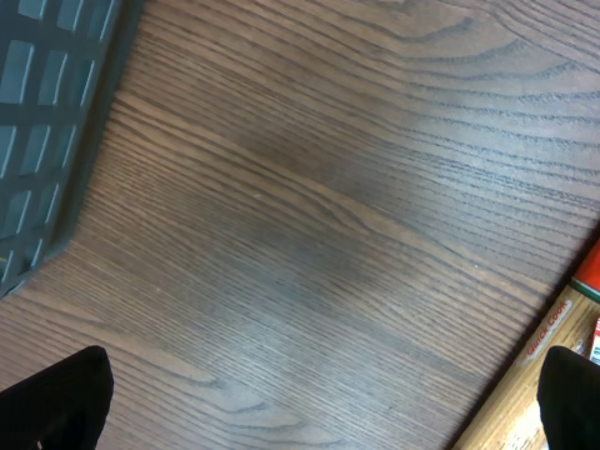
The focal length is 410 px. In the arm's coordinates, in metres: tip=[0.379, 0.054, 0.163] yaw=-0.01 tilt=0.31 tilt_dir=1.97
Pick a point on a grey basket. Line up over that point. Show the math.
Grey basket: at (21, 58)
Spot straight below the gripper: (351, 232)
Gap right in the picture ≈ -0.133 m
Gap up in the picture ≈ 0.088 m
Picture right, in the arm's axes = (cos(yaw), sin(yaw)) = (cos(-0.01), sin(-0.01)) = (1.000, -0.010)
Picture up, in the arm's axes = (-sin(yaw), cos(yaw)) = (0.010, 1.000)
Move = gap right · picture right + gap up · picture up = -0.133 · (1.000, -0.010) + 0.088 · (0.010, 1.000) = (-0.132, 0.089) m
Target = tip + move = (0.379, 0.054) + (-0.132, 0.089) = (0.247, 0.143) m
Distance to move = √((-0.132)² + 0.089²) = 0.159 m
Lined up already (within 0.02 m)? 0.159 ≥ 0.02, so no
